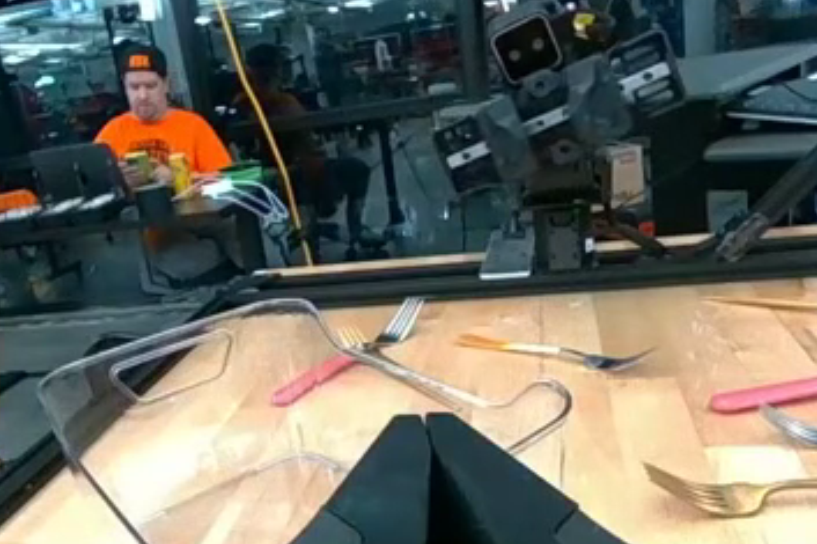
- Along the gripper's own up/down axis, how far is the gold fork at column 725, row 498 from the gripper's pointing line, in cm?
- Down: 16.8 cm.
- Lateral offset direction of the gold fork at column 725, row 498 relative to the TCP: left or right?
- Right.
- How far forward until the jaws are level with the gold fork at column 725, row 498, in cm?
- Approx. 23.5 cm.
